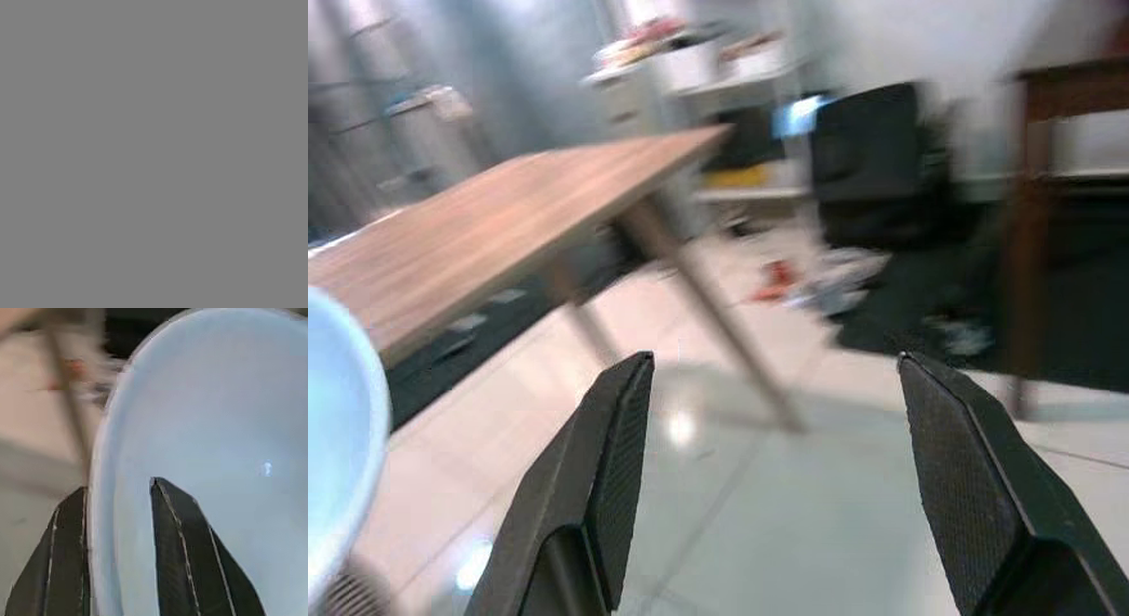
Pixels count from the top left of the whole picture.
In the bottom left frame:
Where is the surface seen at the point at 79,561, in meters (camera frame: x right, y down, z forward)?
(-0.013, 0.017, 0.077)

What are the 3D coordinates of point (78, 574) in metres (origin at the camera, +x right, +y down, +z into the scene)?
(-0.013, 0.019, 0.075)

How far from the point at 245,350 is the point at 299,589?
0.267 feet

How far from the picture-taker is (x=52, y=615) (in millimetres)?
68

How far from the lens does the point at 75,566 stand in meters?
0.076

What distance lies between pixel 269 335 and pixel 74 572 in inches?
4.28

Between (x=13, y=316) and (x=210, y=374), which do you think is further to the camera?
(x=13, y=316)

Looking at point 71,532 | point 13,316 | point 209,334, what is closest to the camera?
point 71,532

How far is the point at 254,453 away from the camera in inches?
6.39

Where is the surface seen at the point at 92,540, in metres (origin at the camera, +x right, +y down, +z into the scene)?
(-0.012, 0.014, 0.082)

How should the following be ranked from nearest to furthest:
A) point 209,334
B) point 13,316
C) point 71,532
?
point 71,532 → point 209,334 → point 13,316

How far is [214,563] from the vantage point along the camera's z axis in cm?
8.1

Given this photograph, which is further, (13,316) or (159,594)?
(13,316)

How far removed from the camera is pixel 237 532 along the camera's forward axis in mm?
151

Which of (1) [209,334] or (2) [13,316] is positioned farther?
(2) [13,316]

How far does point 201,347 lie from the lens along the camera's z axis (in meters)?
0.136

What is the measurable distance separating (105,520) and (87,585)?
0.014m

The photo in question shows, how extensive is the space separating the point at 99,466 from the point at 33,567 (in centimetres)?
2.4

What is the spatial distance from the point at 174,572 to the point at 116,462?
2.5cm

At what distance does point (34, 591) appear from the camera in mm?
72

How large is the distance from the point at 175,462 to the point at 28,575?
7.0cm

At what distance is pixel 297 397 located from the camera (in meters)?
0.165

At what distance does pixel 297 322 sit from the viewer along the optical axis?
15.1 centimetres
